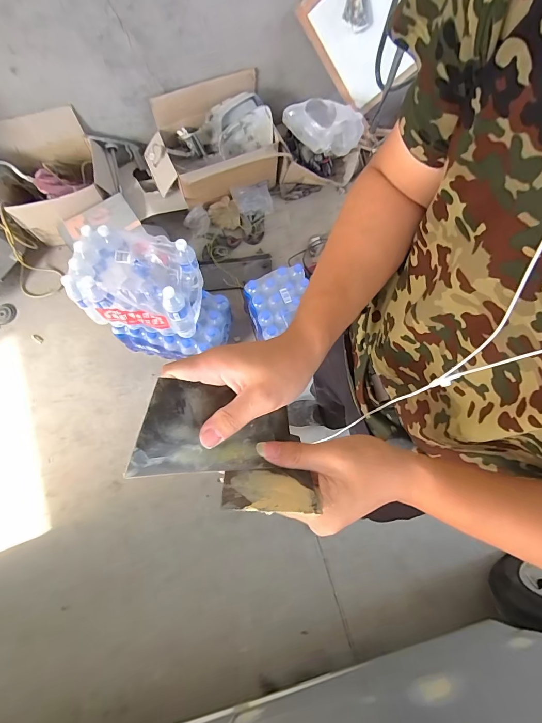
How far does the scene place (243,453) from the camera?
298 millimetres

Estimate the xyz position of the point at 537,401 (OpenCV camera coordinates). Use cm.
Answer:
(18.9, 2.8, 24.7)

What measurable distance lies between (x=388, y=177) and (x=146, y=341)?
3.325 feet

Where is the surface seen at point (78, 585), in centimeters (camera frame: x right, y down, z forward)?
(-64.5, 75.1, 117.1)

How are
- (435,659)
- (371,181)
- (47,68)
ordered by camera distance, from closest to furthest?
(371,181)
(435,659)
(47,68)

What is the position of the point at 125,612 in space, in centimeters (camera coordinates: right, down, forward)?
(-47.7, 82.3, 114.6)

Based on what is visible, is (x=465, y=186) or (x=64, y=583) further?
(x=64, y=583)

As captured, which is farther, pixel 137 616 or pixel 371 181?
pixel 137 616

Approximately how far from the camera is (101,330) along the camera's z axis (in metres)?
1.36

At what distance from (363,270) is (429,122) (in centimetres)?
12.7

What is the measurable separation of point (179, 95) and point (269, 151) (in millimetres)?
379

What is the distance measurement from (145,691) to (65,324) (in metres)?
1.27

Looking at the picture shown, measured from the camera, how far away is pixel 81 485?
1268 mm

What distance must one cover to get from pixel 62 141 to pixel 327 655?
2.02 m

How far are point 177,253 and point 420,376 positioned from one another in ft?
2.85

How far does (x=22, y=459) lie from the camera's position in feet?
4.21

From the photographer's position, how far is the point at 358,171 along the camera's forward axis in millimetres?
1582

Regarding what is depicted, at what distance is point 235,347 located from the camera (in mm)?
298

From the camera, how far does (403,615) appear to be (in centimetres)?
117.4

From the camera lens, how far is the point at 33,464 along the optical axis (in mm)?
1282

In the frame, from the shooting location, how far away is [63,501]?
1.25 meters

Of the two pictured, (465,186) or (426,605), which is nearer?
(465,186)

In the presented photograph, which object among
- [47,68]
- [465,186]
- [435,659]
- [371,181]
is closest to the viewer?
[465,186]
